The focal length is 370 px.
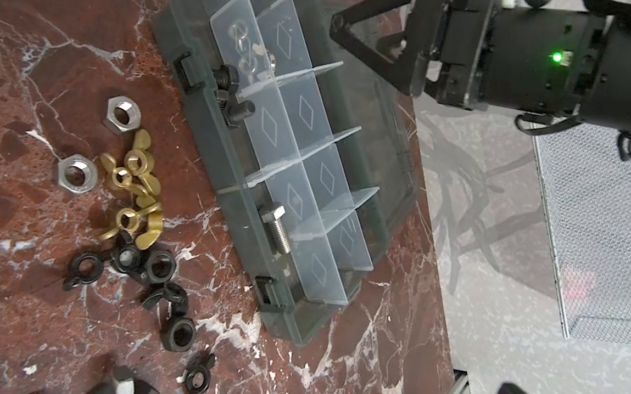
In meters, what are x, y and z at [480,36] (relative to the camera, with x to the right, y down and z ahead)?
(0.091, -0.083, 0.206)

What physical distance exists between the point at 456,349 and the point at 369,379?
33.9 cm

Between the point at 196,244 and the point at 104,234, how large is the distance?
86mm

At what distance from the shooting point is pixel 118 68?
0.940ft

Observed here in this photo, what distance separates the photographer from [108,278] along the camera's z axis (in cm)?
26.3

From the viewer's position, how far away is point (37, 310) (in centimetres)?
23.0

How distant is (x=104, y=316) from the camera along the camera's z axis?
10.20 inches

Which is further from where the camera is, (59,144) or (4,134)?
(59,144)

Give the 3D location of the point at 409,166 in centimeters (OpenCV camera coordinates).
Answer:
(15.7, -4.8, 62.5)

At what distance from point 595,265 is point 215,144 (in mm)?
590

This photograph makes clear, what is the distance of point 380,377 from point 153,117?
0.424 m

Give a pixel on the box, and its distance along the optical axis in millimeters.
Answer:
(298,332), 333 millimeters

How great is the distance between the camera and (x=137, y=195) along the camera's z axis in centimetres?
27.7

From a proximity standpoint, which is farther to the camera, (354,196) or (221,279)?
(354,196)

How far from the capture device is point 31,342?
0.226 metres

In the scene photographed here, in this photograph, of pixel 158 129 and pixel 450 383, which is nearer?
pixel 158 129

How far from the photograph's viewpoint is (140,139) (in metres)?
0.284

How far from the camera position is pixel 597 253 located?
1.878ft
